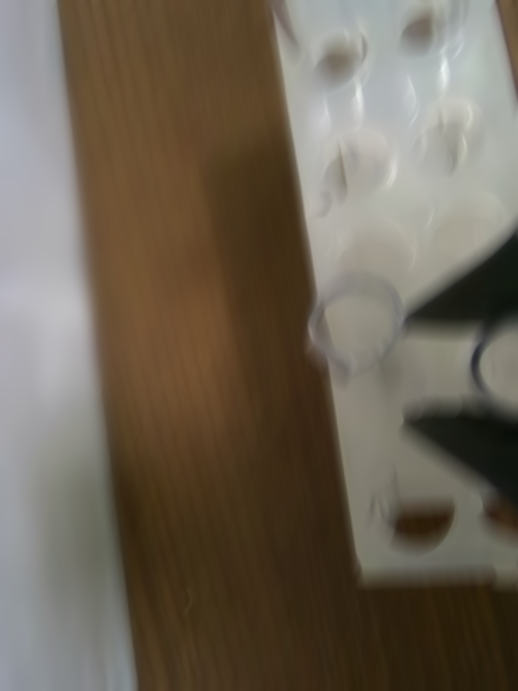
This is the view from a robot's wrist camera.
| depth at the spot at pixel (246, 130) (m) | 0.240 |
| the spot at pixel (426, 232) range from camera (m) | 0.117 |
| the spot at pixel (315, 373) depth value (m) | 0.208 |
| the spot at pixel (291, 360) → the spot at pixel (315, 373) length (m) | 0.013 |
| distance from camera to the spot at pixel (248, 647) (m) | 0.201 |
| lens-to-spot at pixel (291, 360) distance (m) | 0.213 |
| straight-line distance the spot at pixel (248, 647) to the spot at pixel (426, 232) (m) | 0.190 |
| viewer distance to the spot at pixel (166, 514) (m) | 0.224 |
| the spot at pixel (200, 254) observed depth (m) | 0.238 |
